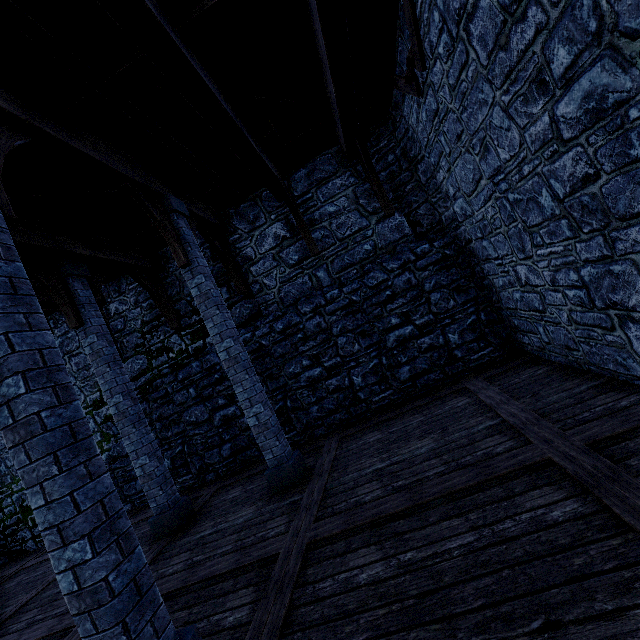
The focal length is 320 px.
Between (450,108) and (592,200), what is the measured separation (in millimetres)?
2699

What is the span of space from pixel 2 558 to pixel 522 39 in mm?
16513

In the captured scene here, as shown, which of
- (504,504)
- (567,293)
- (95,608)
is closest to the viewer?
(95,608)

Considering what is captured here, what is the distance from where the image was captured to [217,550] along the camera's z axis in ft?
14.3

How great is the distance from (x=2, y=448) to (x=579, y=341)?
1458cm

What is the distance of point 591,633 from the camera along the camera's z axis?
5.46 feet

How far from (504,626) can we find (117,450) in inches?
389

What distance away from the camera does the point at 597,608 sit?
176 centimetres

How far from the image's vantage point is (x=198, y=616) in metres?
3.22

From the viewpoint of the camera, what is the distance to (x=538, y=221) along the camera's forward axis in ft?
13.0

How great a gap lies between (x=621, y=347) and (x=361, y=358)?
14.2 feet

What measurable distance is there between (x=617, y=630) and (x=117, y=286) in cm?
1040

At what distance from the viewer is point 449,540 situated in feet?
8.82

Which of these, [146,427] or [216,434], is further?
[216,434]

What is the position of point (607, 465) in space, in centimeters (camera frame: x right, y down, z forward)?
(237, 120, 264)

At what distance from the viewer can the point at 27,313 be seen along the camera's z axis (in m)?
2.47

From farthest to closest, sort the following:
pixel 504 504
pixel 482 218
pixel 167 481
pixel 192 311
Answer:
pixel 192 311, pixel 167 481, pixel 482 218, pixel 504 504

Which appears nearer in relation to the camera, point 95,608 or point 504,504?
point 95,608

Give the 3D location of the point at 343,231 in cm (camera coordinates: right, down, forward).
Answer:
(55, -209, 755)

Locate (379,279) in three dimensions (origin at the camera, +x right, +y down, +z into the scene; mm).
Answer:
(1327, -903, 7137)

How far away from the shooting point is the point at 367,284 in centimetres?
721

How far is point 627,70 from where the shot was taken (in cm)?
220
